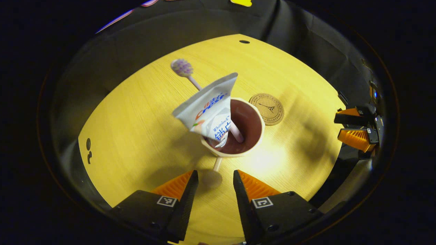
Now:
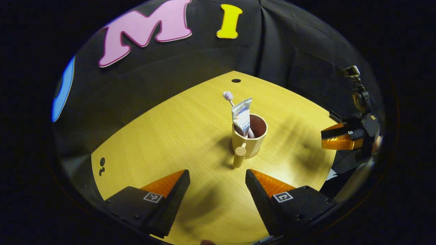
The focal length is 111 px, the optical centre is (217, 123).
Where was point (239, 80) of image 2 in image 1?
[248, 41]
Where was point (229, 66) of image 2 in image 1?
[235, 29]
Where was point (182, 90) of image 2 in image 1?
[183, 47]
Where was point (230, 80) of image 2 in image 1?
[238, 40]
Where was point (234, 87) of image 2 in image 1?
[244, 48]
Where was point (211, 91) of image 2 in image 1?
[219, 48]
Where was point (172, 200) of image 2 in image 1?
on the gripper
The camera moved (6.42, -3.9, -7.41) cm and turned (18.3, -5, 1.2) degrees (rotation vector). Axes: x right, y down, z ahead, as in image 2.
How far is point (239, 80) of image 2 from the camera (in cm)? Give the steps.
Match in image 1: (248, 41)
Lens distortion: too large to triangulate
Estimated depth ≈ 58.8 cm
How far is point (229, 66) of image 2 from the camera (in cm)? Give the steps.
Match in image 1: (235, 29)
Lens distortion: too large to triangulate
Estimated depth ≈ 60.4 cm
